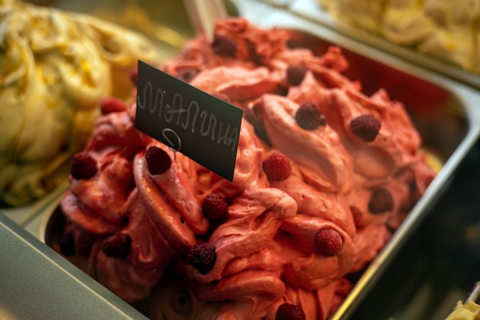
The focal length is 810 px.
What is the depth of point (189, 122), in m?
0.476
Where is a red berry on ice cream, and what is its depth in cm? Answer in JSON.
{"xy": [309, 116], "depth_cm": 53.0}
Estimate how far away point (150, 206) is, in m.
0.488
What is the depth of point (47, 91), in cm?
61.1
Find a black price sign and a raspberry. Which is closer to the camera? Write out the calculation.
Black price sign: pixel (187, 119), depth ≈ 47.6 cm
Raspberry: pixel (366, 127), depth ≈ 54.6 cm
Depths: 47.6 < 54.6
Closer to the camera: black price sign
